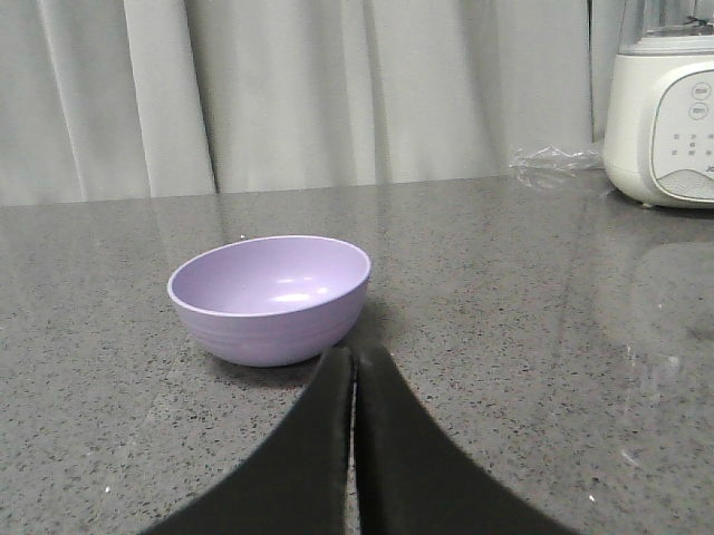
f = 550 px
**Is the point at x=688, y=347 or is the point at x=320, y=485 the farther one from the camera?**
The point at x=688, y=347, it's more distant.

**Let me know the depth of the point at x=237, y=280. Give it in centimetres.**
It's roughly 41.8 cm from the lens.

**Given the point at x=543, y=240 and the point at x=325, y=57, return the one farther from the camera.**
The point at x=325, y=57 is the farther one.

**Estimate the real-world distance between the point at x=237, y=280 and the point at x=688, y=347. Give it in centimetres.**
approx 31.3 cm

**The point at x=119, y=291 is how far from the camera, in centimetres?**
Estimated at 50.2 cm.

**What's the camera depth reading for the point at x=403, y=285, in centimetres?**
The camera is 47.8 cm from the point at x=403, y=285.

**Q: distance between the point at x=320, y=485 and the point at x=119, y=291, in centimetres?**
Roughly 48.1 cm in a straight line.

